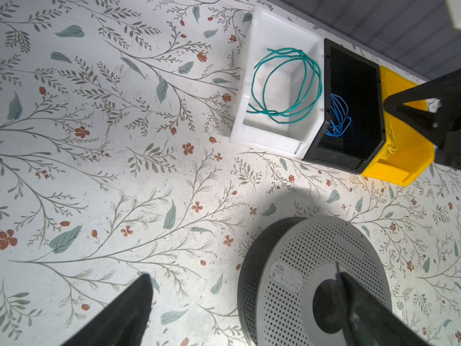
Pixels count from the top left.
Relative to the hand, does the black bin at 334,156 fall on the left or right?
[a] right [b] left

a

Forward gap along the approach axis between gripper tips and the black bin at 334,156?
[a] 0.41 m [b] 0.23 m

b

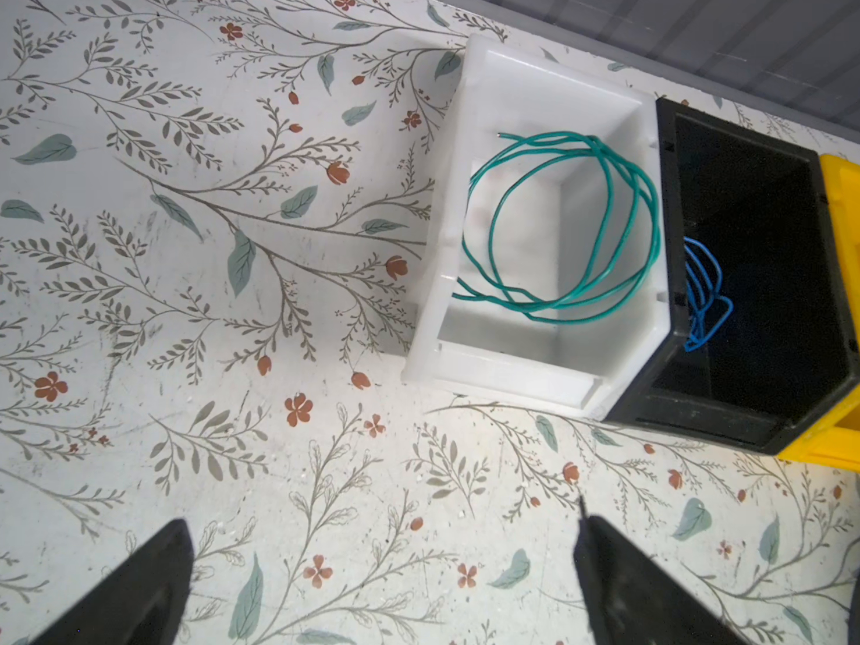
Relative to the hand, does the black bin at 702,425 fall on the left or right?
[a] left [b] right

b

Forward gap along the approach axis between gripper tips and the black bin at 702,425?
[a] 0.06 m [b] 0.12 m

b

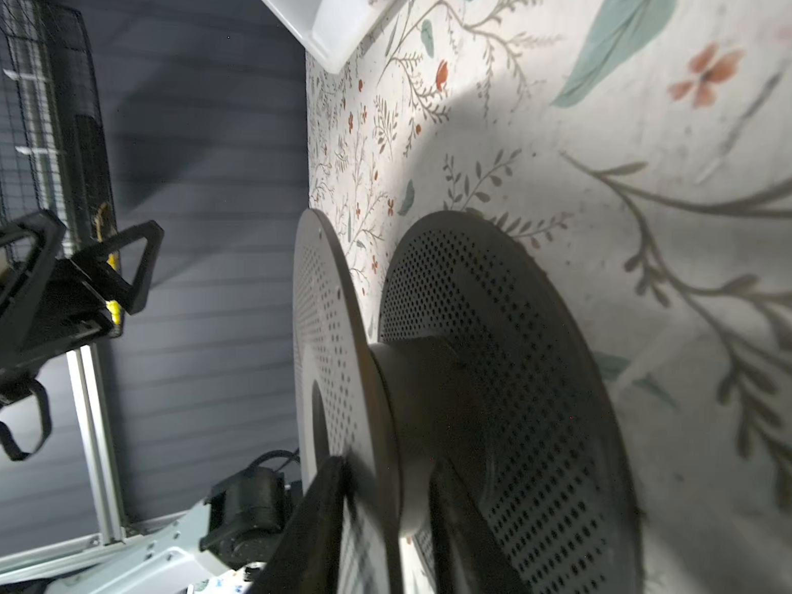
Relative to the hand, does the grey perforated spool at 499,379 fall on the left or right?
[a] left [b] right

b

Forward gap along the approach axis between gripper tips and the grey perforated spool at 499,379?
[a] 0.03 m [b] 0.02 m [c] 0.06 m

a

